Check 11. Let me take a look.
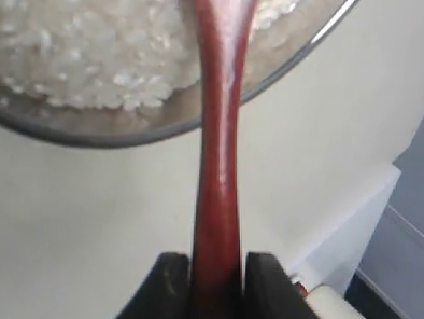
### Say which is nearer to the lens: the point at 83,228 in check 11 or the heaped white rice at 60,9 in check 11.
The heaped white rice at 60,9 in check 11 is closer.

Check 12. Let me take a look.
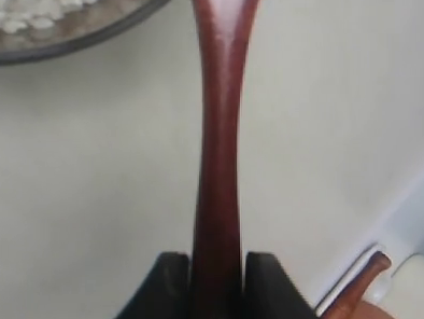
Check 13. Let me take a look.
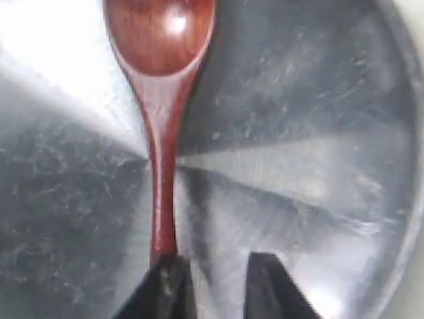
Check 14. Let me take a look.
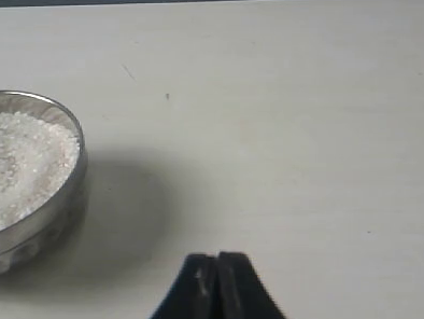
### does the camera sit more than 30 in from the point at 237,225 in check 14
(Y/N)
N

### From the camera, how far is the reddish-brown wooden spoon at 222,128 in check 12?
Approximately 4.1 in.

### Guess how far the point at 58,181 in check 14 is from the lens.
Looks like 12.6 in.

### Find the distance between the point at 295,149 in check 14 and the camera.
16.4 in or so.

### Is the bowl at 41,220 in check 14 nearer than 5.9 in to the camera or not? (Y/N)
N

